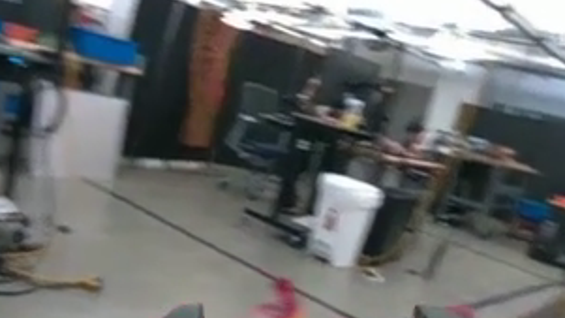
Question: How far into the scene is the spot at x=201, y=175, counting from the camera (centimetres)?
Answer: Approximately 624.7 centimetres.

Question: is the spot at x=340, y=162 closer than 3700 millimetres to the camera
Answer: no

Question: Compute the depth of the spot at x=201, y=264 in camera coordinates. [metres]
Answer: It's 3.570 metres away.

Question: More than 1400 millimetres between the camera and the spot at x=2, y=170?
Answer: yes

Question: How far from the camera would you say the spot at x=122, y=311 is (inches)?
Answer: Roughly 103.9 inches.

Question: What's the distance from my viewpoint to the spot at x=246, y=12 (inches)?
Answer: The camera is 236.3 inches from the spot at x=246, y=12.

